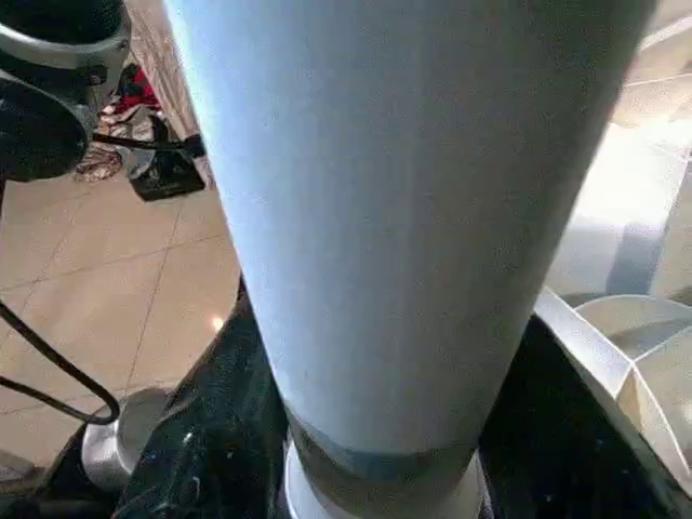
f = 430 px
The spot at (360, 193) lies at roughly 4 centimetres from the camera.
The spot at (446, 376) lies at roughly 6 centimetres from the camera.
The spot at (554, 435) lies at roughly 7 centimetres from the camera.
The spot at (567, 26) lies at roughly 3 centimetres from the camera.
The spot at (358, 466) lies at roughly 7 centimetres from the camera.
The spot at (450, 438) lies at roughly 7 centimetres from the camera.
